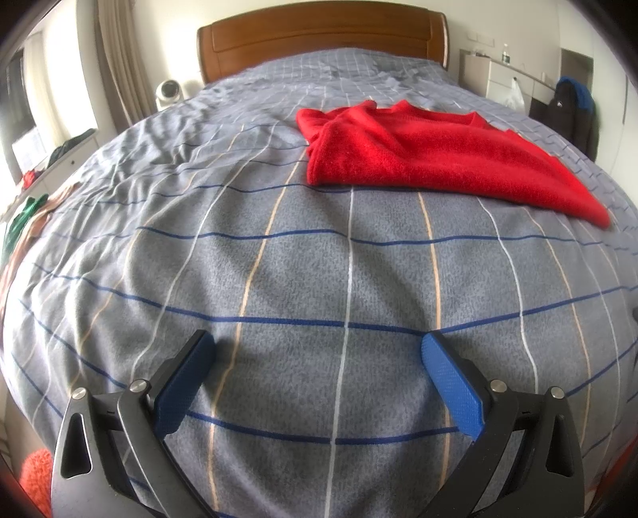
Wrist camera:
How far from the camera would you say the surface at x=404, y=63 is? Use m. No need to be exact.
1.02 m.
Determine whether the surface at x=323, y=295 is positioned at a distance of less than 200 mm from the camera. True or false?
True.
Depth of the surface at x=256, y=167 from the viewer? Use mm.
204 mm.
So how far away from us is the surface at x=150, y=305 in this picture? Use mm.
112 mm.
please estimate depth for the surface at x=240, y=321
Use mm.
105 mm.
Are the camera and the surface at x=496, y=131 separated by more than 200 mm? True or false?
True.
